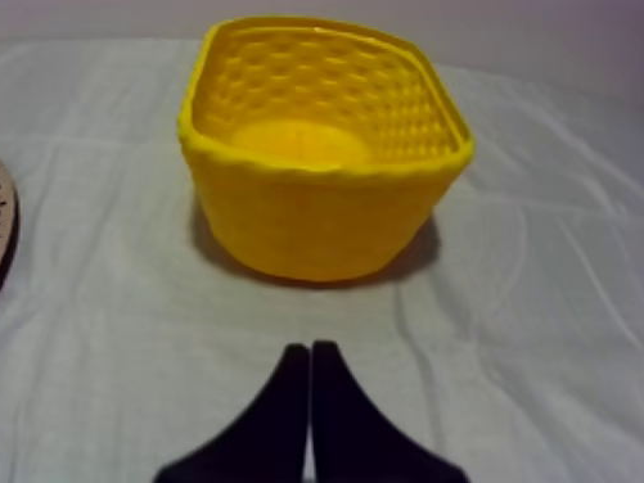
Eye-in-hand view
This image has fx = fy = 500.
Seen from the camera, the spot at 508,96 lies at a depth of 590 millimeters.
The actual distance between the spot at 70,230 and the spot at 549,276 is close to 377 millimeters.
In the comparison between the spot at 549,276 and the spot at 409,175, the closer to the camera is the spot at 409,175.
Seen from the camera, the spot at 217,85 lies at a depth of 396 millimeters.
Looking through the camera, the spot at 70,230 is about 340 millimeters away.
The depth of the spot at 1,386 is 247 millimeters.
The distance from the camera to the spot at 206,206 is 303 millimeters.
